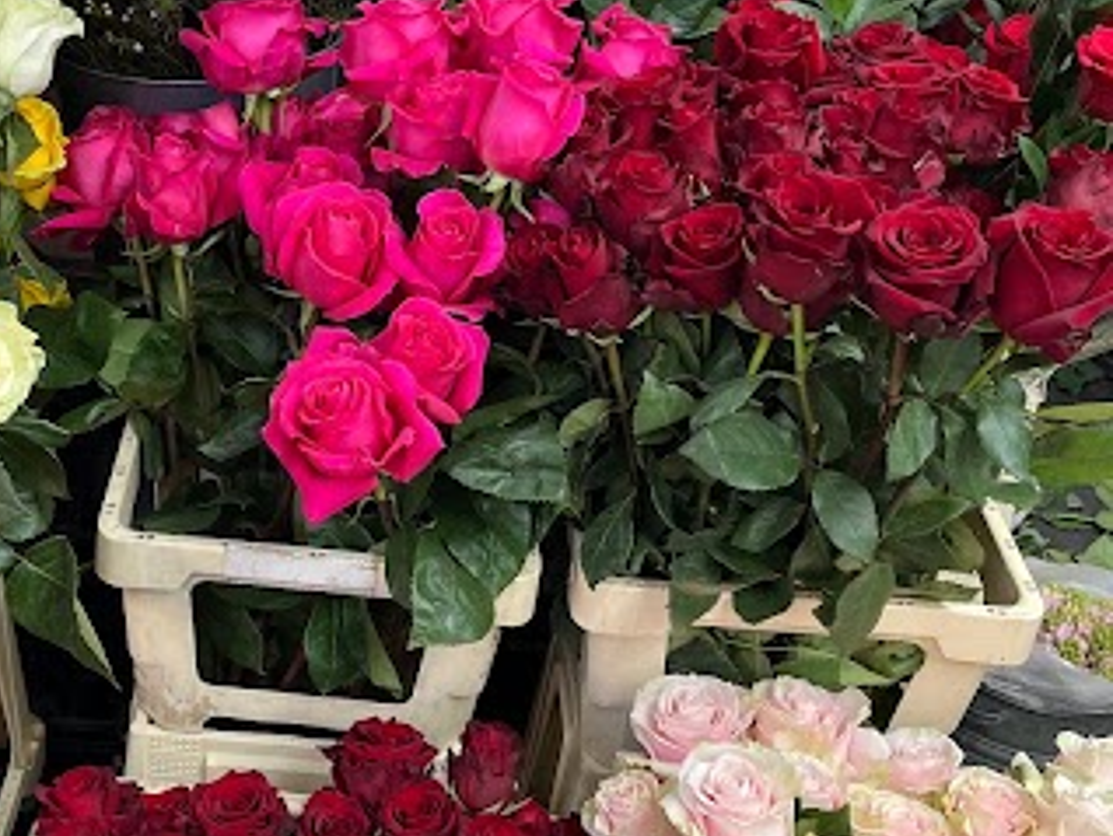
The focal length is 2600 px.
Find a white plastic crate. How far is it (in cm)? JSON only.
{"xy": [267, 564], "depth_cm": 147.4}
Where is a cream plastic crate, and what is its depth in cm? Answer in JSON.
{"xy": [904, 620], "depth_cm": 150.8}
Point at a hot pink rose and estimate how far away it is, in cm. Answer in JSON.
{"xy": [348, 424], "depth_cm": 130.7}
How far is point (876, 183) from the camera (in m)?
1.332
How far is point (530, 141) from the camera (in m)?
1.396
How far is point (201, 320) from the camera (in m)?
1.529
